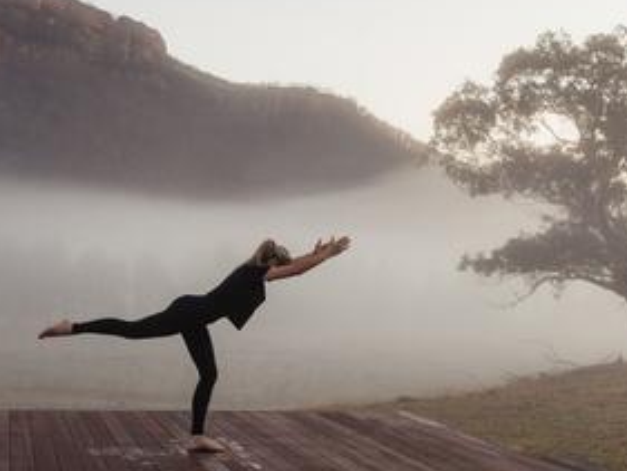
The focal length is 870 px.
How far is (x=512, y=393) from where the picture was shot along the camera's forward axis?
89.8 ft

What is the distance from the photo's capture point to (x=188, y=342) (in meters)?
8.10

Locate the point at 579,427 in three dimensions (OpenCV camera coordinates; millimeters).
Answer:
(5221, 3790, 18466)

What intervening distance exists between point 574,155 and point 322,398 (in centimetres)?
1607

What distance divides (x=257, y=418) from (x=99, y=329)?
3.49 m

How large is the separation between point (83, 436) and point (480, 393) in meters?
21.0

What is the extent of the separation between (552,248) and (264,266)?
32.6 metres

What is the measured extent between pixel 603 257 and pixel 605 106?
664 cm

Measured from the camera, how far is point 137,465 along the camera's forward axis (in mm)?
7213

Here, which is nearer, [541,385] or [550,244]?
[541,385]

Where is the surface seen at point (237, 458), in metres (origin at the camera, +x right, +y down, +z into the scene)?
(-0.70, 1.98, 7.87)

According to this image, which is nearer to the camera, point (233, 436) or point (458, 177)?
point (233, 436)

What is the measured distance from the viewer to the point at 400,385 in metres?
52.9

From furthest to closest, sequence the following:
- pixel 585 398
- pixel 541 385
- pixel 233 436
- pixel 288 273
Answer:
pixel 541 385 → pixel 585 398 → pixel 233 436 → pixel 288 273

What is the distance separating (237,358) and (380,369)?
47.5 feet

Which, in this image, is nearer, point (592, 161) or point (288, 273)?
point (288, 273)

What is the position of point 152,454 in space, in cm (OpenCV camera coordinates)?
(-145, 195, 778)

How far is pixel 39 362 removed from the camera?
68.3 meters

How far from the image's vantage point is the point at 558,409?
2199 cm

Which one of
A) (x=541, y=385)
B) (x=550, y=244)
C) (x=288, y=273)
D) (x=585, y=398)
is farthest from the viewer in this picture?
(x=550, y=244)

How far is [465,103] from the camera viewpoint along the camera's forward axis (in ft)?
132

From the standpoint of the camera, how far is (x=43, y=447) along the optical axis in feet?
25.5

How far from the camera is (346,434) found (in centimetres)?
978
